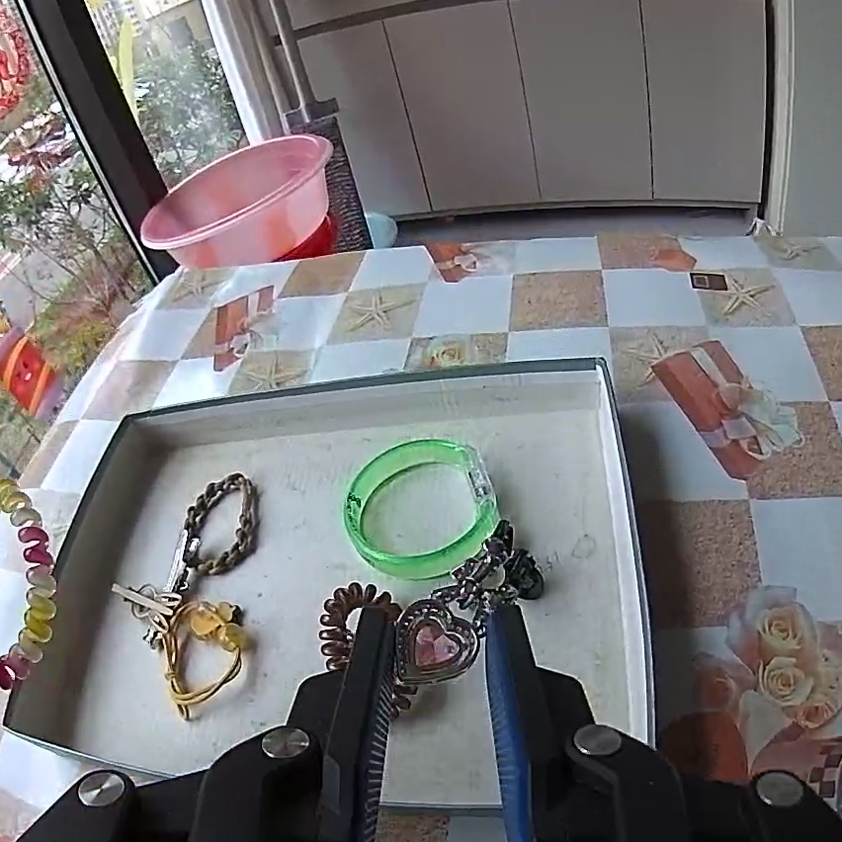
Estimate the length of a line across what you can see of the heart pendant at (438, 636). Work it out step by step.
Actual size ≈ 1.8 cm
Edges: (438, 601), (438, 681)
Size in pixels = 681 - 601 = 80 px
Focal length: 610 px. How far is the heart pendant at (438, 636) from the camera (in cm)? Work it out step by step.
Distance = focal length × actual size / size in pixels = 610 × 1.8 / 80 = 13.7 cm
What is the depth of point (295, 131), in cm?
125.0
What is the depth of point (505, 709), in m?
0.09
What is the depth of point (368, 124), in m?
1.32
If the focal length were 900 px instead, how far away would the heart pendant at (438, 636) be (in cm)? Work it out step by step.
Distance = focal length × actual size / size in pixels = 900 × 1.8 / 80 = 20.2 cm
